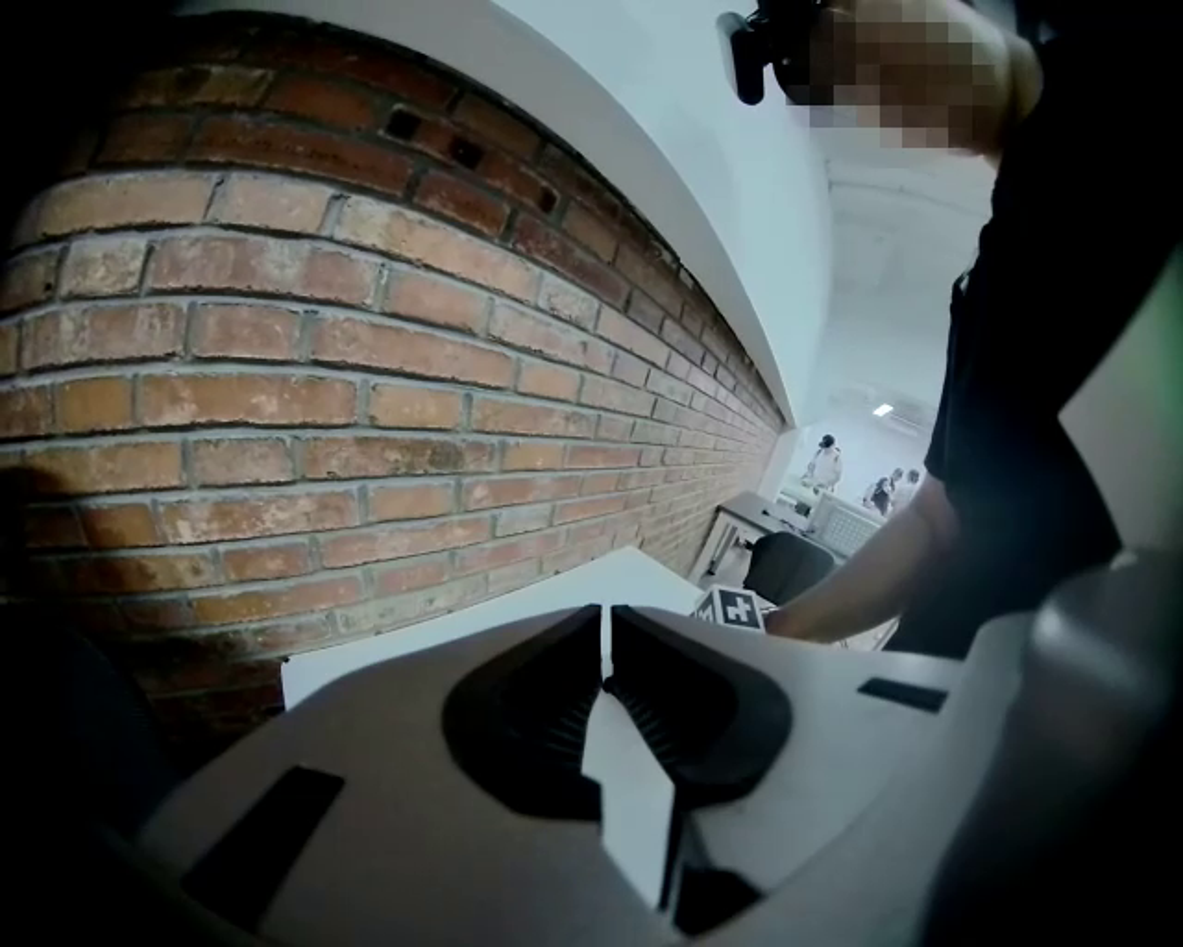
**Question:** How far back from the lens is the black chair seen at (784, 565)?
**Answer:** 116.8 cm

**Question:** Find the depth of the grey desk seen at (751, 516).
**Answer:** 142.2 cm

